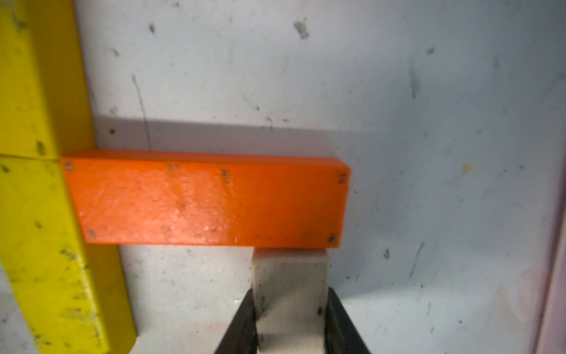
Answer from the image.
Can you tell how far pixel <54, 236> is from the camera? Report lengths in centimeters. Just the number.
6.7
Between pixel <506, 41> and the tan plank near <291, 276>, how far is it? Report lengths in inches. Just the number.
4.1
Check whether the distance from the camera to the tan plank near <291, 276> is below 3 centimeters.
no
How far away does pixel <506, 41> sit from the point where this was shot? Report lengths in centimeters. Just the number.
6.5
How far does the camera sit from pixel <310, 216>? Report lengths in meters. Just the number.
0.067
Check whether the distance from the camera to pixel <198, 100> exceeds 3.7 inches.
no
